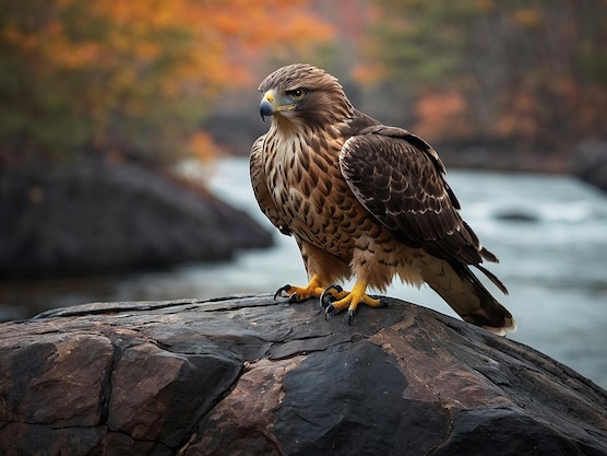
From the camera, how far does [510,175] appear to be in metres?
29.1

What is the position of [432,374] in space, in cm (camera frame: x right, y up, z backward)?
(52, -59, -383)

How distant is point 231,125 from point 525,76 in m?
11.1

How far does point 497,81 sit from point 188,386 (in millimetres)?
34200

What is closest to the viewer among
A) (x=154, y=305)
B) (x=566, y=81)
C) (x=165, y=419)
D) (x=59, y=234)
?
(x=165, y=419)

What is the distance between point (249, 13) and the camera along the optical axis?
20.2 m

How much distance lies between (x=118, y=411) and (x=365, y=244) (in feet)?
4.40

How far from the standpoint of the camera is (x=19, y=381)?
3.88 m

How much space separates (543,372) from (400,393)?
3.48 ft

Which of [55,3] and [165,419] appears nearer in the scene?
[165,419]

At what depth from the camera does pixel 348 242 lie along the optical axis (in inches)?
172

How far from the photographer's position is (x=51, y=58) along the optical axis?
13.8 m

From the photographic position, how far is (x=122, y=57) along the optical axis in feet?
51.1

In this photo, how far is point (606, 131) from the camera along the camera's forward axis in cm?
3240

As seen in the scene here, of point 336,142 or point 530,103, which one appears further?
point 530,103

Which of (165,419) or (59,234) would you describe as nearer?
(165,419)

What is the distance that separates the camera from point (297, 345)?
13.2 ft

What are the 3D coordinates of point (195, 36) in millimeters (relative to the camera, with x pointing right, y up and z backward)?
(-1894, 3366, -16772)

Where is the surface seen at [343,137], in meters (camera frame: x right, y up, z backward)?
(0.18, 0.41, -4.35)

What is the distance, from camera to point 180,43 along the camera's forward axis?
16.3 meters

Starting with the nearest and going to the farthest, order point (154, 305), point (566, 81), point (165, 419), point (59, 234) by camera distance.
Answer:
point (165, 419), point (154, 305), point (59, 234), point (566, 81)

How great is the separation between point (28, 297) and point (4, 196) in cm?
214

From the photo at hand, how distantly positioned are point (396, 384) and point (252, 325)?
76 centimetres
